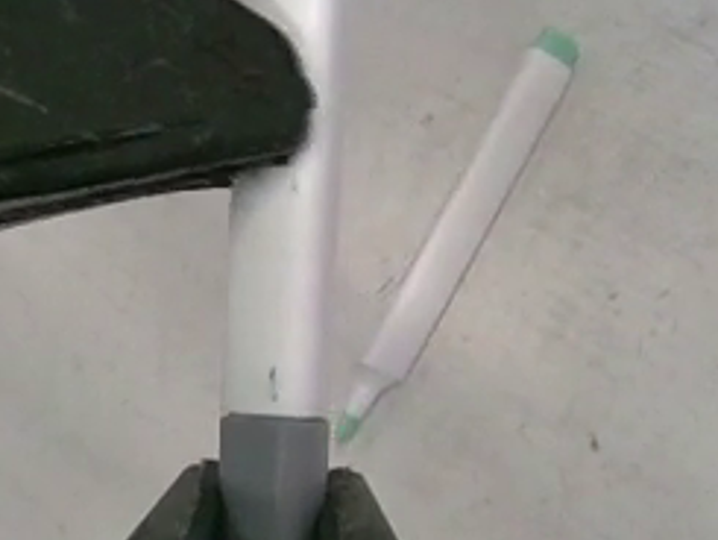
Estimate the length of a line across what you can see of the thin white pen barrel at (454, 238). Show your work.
Real size ≈ 8.6 cm
Opposite edges: (380, 374), (553, 60)
Size in the image = √((553 - 380)² + (374 - 60)²) = 359 px
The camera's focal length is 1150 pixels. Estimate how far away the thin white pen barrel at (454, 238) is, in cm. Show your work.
Depth = focal length × real size / size in the image = 1150 × 8.6 / 359 = 27.5 cm
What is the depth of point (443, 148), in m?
0.29
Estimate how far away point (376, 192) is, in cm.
30.0
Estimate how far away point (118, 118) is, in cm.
11.3
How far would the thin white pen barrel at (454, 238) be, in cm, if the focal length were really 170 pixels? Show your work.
Depth = focal length × real size / size in the image = 170 × 8.6 / 359 = 4.1 cm
